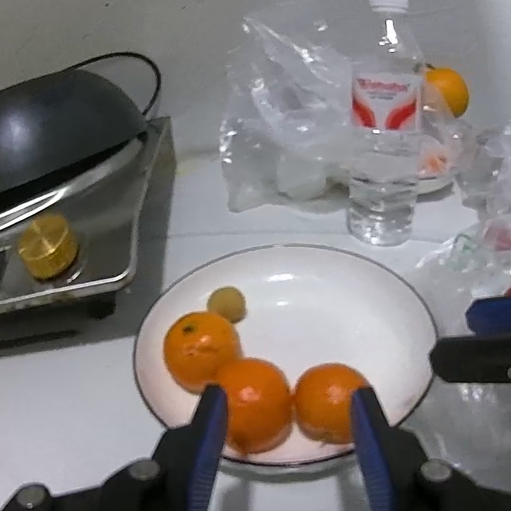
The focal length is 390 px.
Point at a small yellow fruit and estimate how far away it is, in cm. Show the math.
Pixel: (227, 302)
Edges: (211, 293), (246, 312)
Apparent span = sqrt((246 - 211)^2 + (312 - 293)^2) = 40 px
Actual span ≈ 2.6 cm
Distance = focal length * actual span / apparent span = 390 * 2.6 / 40 = 25.4 cm
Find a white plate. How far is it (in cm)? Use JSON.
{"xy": [351, 297], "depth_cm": 26.9}
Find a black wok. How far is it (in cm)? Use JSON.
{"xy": [36, 126], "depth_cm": 29.0}
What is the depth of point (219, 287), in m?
0.271
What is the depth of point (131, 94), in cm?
51.4
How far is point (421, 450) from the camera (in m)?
0.087
